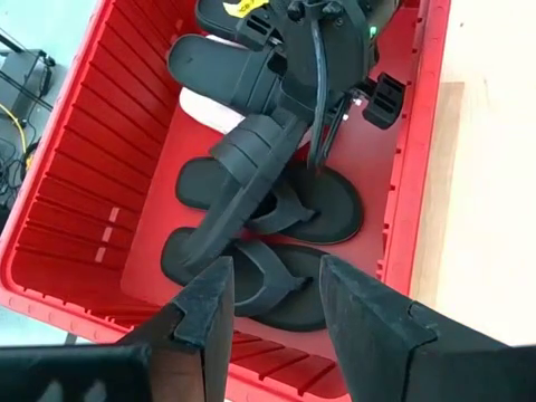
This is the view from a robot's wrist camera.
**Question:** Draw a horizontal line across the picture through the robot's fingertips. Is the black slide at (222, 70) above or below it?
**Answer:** above

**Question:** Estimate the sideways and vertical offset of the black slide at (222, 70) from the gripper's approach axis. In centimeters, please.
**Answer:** left 4.2 cm, up 5.9 cm

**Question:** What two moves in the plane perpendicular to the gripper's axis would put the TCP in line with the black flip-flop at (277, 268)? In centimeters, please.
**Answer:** right 3.0 cm, down 17.0 cm

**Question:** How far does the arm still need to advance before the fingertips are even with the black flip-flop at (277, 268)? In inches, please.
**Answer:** 11.6 in

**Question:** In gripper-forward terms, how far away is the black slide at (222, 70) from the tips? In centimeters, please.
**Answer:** 43.8 cm

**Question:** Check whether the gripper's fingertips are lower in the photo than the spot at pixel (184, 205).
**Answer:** yes

